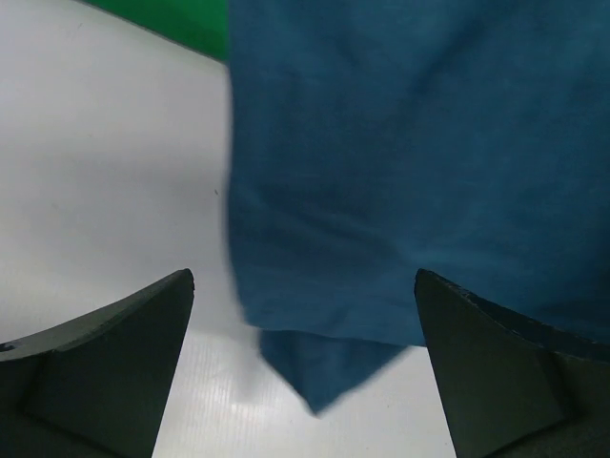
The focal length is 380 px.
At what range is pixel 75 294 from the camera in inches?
10.58

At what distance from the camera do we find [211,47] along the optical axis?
1.255ft

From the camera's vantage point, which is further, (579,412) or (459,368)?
(459,368)

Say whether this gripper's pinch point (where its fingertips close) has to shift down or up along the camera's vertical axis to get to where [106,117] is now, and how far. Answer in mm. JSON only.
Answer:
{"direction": "up", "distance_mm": 117}

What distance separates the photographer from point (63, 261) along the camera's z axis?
271mm

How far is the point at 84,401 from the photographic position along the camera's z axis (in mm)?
78

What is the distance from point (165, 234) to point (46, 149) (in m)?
0.11

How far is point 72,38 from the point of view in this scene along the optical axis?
325 millimetres

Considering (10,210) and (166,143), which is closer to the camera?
(10,210)

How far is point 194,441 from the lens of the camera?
10.85 inches

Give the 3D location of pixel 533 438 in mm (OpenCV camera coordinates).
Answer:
(45, 40, 74)

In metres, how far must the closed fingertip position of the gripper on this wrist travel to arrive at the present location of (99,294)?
0.20

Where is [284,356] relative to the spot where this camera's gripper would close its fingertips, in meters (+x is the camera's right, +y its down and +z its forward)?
(-0.018, 0.089, 0.178)

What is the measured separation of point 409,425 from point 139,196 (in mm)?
332

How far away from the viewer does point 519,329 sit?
8.6cm

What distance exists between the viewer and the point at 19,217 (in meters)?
0.27

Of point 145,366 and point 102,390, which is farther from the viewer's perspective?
point 145,366

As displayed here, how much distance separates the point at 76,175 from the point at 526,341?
0.32 metres

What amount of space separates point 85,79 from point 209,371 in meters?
0.27

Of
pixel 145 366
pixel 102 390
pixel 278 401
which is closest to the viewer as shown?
pixel 102 390

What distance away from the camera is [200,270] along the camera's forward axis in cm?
31.7

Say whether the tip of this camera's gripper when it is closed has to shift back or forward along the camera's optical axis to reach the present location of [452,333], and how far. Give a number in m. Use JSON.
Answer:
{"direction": "back", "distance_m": 0.037}

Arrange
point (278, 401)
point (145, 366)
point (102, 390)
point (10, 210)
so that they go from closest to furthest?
point (102, 390) < point (145, 366) < point (10, 210) < point (278, 401)

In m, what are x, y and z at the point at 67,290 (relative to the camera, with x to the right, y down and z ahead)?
(-0.173, 0.040, 0.267)

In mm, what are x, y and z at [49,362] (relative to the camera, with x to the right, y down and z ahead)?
(-47, 23, 67)

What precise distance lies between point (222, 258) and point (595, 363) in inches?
11.67

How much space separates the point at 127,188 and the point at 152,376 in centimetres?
23.7
